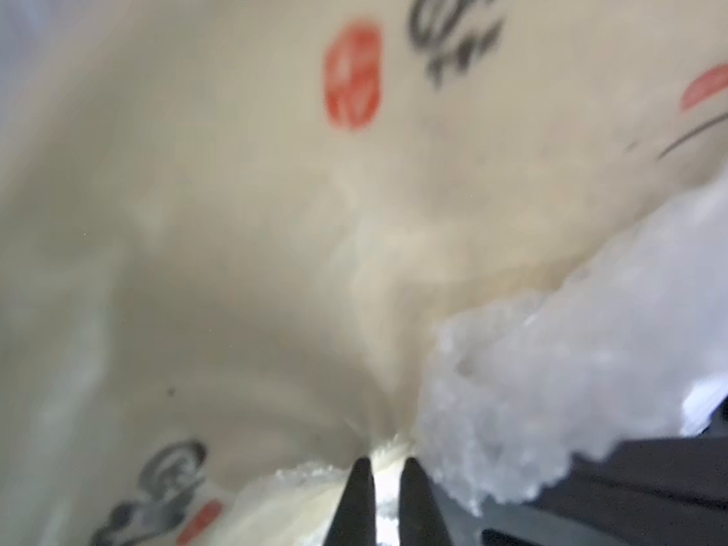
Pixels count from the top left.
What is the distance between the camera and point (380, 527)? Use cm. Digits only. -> 12.2
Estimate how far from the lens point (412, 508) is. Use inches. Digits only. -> 3.2
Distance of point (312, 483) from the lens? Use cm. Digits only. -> 10.5
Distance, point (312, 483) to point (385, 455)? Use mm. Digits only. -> 19
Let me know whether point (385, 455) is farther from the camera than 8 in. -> no
